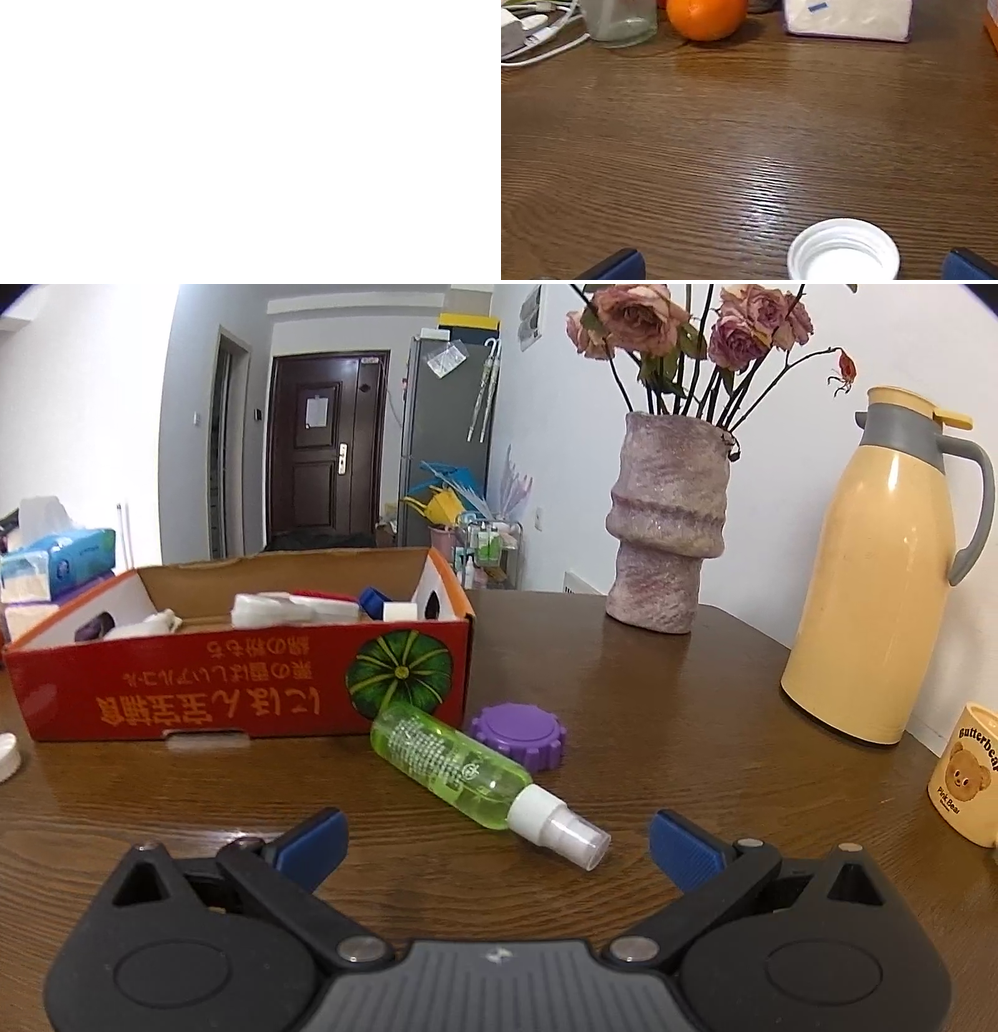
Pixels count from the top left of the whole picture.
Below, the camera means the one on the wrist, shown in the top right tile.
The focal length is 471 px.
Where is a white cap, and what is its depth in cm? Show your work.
Position in the image: (843, 269)
Endpoints: (787, 270), (900, 270)
Size in the image = 900 − 787 = 113 px
Actual size ≈ 4.1 cm
Distance = focal length × actual size / size in the image = 471 × 4.1 / 113 = 17.1 cm
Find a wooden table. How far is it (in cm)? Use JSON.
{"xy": [704, 119], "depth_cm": 27.9}
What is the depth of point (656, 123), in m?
0.28
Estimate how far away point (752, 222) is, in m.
0.21
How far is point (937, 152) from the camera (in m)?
0.25
